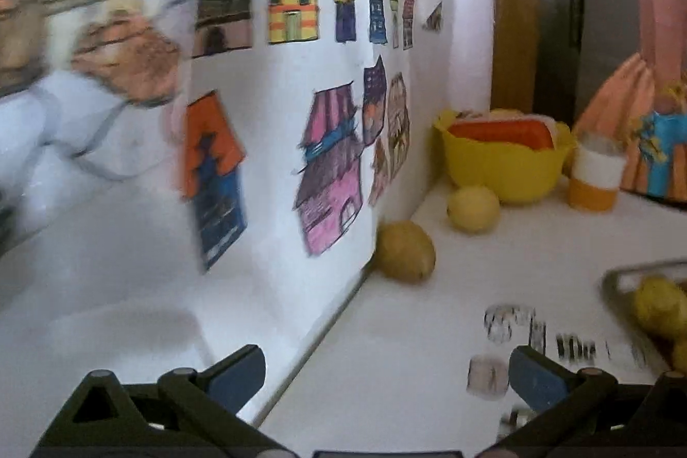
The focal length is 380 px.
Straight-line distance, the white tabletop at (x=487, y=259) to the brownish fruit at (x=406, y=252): 108 mm.
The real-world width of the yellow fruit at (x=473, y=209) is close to 64 mm.
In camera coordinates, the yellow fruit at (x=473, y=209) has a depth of 426 mm.
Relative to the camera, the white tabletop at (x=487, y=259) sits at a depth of 400 mm.
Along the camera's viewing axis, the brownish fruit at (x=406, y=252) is 342 mm out.
